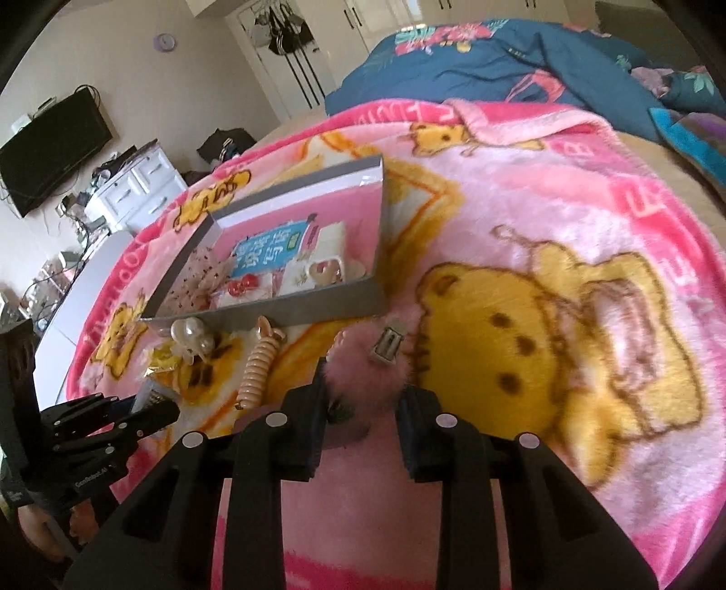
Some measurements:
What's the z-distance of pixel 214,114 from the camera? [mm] I'd say 1900 millimeters.
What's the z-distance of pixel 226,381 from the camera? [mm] I'd say 206 millimeters.
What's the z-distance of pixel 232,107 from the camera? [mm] I'd say 2113 millimeters.
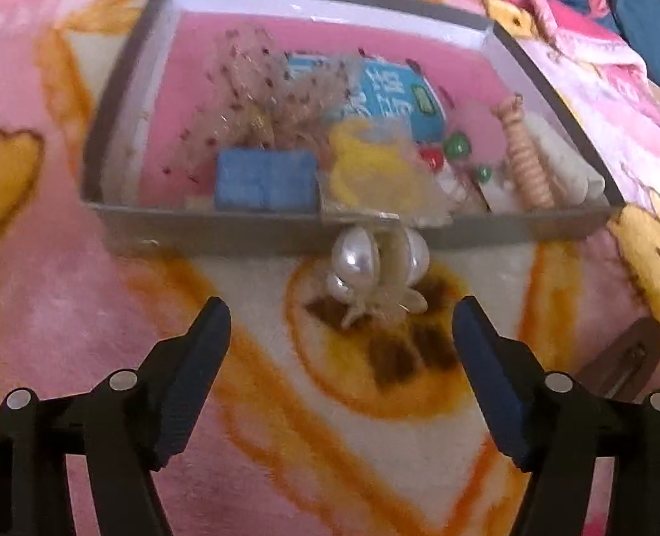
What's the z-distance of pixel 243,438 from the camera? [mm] I'd say 132 millimeters.
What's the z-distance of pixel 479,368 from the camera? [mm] I'd say 94 millimeters.
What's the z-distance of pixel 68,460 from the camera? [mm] I'd say 107 millimeters.
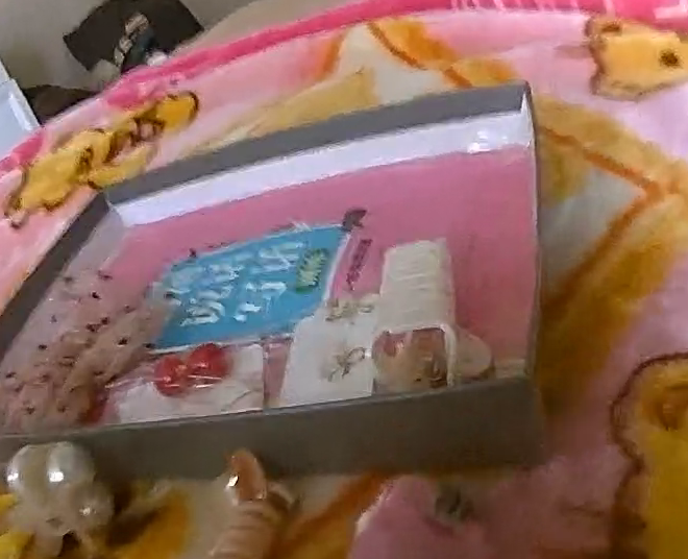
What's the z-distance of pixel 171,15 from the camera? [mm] I'd say 2181 millimeters.
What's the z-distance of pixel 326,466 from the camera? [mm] I'd say 212 millimeters.
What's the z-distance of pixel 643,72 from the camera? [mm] I'd say 376 millimeters.
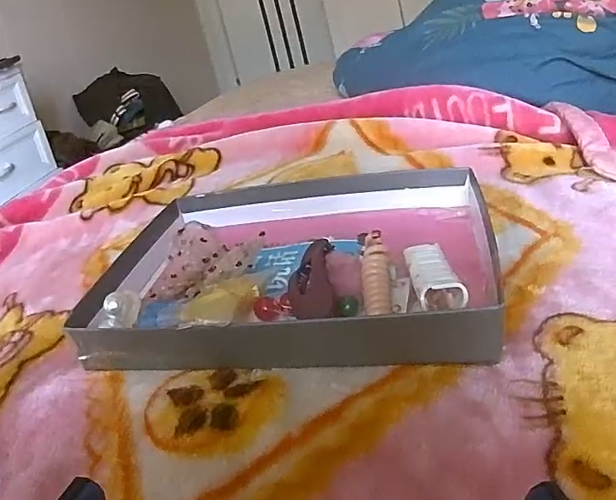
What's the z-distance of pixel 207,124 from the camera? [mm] I'd say 895 millimeters.
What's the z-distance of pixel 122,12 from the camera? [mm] I'd say 2539 millimeters.
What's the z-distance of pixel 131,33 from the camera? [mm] I'd say 2636 millimeters.
